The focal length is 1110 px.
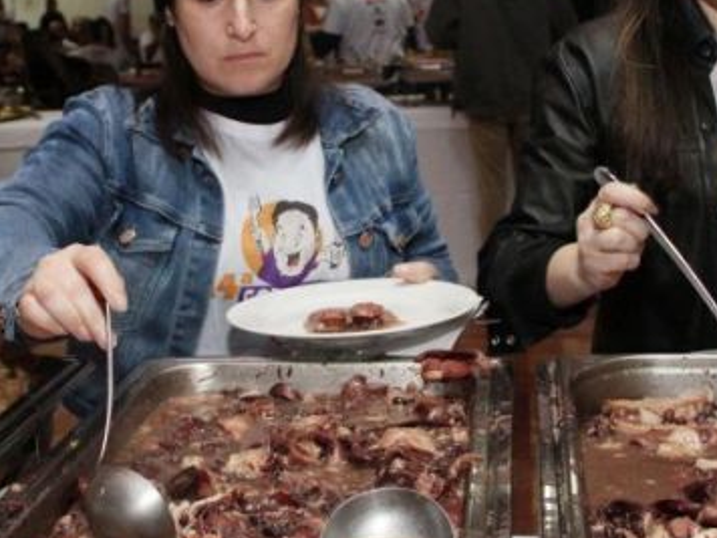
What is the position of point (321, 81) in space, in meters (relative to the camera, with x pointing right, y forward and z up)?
(-0.07, 2.00, 0.34)

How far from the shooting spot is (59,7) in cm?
1434

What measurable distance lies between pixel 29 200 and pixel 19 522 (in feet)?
2.07

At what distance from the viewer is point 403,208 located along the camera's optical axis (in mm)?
1965

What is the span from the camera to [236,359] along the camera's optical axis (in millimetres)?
1590

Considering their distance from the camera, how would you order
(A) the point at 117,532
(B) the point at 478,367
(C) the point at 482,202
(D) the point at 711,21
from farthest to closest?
1. (C) the point at 482,202
2. (D) the point at 711,21
3. (B) the point at 478,367
4. (A) the point at 117,532

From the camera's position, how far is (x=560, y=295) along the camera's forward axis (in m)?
1.61

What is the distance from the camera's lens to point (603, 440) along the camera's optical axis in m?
1.36

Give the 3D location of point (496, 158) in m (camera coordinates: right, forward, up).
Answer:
(0.70, 5.68, 0.57)

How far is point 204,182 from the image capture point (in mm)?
1841

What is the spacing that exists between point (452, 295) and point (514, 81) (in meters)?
3.98

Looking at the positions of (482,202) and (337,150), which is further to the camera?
(482,202)

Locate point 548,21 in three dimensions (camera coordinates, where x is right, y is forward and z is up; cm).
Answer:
(96, 557, 125)

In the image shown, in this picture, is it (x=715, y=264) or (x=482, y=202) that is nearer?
(x=715, y=264)

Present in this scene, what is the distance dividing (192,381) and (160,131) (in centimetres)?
47

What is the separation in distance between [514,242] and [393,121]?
0.41 metres

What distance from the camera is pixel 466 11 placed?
554 cm

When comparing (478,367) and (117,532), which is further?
(478,367)

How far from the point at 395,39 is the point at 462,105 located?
2006 mm

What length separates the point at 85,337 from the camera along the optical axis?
4.16 ft

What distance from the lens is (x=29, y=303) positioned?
1.29 m

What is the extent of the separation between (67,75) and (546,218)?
7265mm

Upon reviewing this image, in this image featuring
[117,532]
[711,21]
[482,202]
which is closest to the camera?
[117,532]
